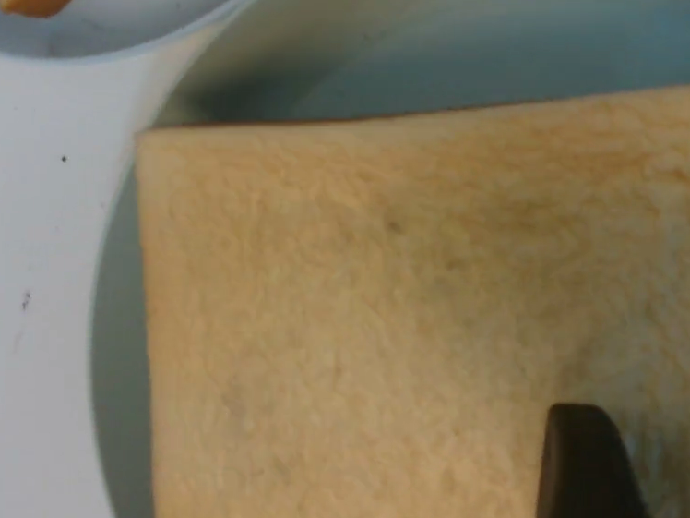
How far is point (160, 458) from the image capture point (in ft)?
0.528

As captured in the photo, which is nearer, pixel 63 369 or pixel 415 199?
pixel 415 199

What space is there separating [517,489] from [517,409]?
12 millimetres

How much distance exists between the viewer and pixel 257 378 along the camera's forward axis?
14.7 centimetres

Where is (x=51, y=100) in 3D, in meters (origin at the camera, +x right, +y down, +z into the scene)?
(-0.076, -0.041, 0.225)

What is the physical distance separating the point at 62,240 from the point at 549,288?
0.150m

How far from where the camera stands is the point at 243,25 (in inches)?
6.83

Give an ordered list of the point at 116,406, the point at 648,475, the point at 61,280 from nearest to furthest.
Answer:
the point at 648,475
the point at 116,406
the point at 61,280

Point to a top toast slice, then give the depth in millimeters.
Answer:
(411, 307), 130 millimeters

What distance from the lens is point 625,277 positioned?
113 millimetres

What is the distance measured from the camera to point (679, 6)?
147 mm

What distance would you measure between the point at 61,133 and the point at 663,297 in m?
0.167

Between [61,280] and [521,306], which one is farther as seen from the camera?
[61,280]

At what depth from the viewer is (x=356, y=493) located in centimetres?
13.7

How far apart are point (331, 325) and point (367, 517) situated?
0.032 meters

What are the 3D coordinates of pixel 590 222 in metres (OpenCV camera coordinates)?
(0.034, -0.005, 0.114)

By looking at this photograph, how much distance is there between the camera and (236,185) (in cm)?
14.7

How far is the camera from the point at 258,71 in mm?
180
